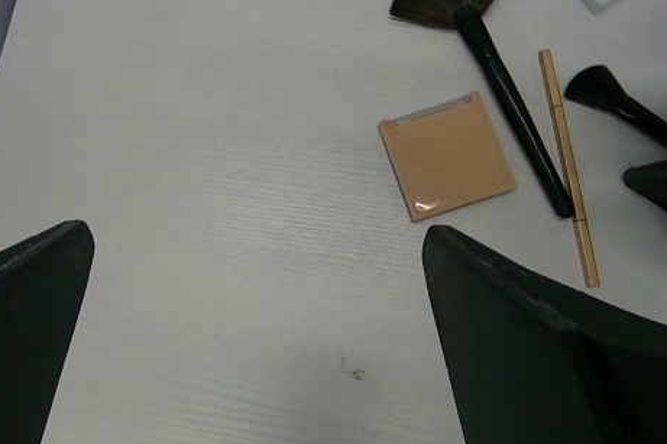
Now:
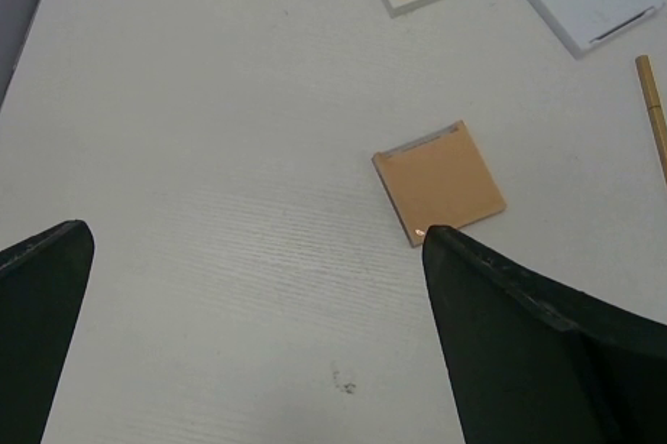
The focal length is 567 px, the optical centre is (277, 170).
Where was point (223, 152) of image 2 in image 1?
[218, 134]
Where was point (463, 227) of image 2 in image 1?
[471, 207]
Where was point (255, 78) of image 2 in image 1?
[248, 53]
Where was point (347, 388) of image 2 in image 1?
[356, 374]
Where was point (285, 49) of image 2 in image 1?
[279, 20]
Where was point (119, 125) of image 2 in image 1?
[109, 110]
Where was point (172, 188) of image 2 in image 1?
[168, 174]
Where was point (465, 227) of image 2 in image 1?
[473, 206]
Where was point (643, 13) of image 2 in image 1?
out of view
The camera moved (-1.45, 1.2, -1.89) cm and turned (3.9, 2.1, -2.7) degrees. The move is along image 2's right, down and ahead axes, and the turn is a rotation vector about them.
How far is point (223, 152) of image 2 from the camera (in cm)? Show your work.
Match in image 1: (218, 134)
Lens distortion: small
With the camera's turn undone = (218, 134) rotated by (-3.9, -2.1, 2.7) degrees = (198, 169)
Disparity in x = 198 - 223 = -25 px
Pixels from centre = 198 - 277 = -79 px
Depth = (focal length * move right - pixels from centre * move ahead) / disparity = (567 * (-1.45) - (-79) * (-1.89)) / (-25) = (-822.15 - 149.31) / (-25) = -971.46 / (-25) = 38.9 cm
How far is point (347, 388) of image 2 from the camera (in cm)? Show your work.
Match in image 1: (356, 374)
Lens distortion: small
With the camera's turn undone = (356, 374) rotated by (-3.9, -2.1, 2.7) degrees = (326, 421)
Disparity in y = 421 - 388 = 33 px
Pixels from centre = 421 - 170 = 251 px
Depth = (focal length * move down - pixels from centre * move ahead) / disparity = (567 * 1.2 - 251 * (-1.89)) / 33 = (680.4 - (-474.39)) / 33 = 1154.79 / 33 = 35.0 cm
